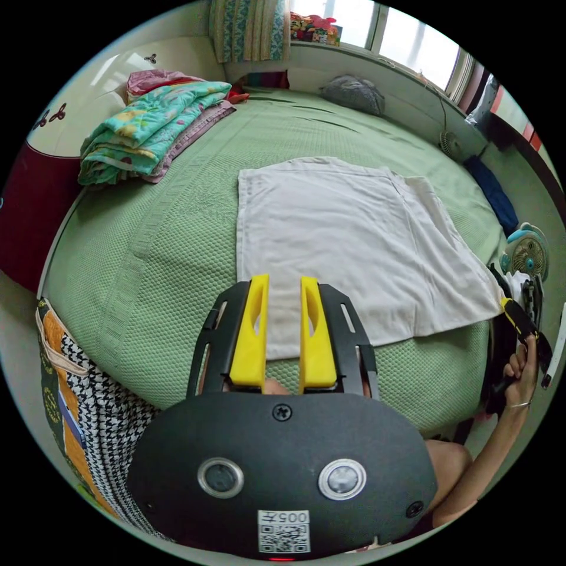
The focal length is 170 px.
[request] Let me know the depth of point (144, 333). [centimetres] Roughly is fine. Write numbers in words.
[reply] Twenty-one centimetres.
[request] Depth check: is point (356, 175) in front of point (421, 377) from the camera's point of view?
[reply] No.
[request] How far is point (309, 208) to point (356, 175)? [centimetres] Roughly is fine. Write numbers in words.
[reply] Nineteen centimetres.
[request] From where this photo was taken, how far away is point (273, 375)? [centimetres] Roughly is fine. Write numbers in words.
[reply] Twenty-two centimetres.
